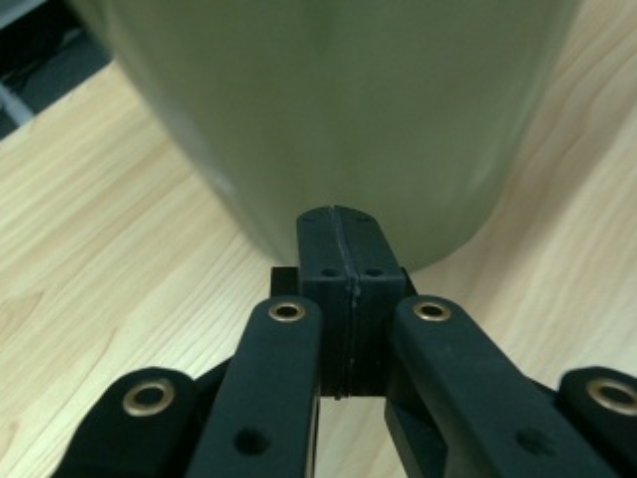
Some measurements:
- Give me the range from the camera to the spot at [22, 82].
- The camera is 1718 mm from the spot at [22, 82].
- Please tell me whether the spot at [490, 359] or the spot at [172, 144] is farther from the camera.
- Looks like the spot at [172, 144].
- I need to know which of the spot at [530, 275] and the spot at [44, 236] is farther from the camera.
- The spot at [44, 236] is further.
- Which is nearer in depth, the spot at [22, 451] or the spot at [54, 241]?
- The spot at [22, 451].
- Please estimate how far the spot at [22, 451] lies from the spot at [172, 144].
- Best guess: 206 mm.
